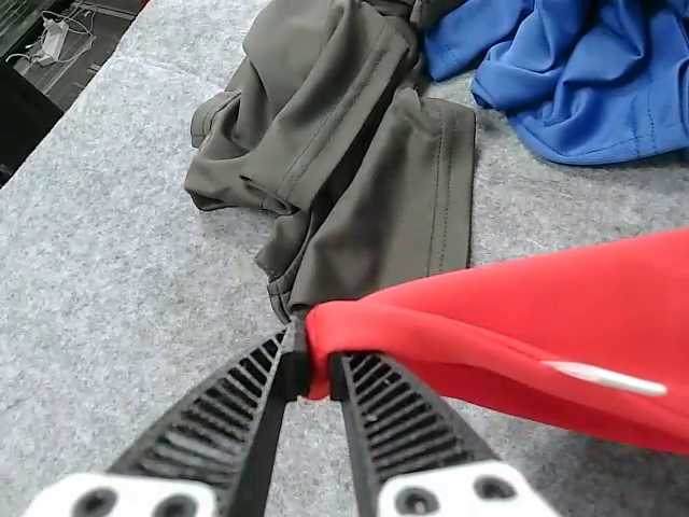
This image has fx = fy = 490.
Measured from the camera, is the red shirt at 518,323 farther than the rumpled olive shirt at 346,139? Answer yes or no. no
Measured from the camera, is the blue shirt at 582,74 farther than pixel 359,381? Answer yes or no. yes
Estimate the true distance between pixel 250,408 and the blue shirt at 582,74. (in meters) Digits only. 0.216
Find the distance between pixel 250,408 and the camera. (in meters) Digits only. 0.098
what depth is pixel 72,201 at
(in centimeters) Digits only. 32.8
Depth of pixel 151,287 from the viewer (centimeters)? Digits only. 27.5
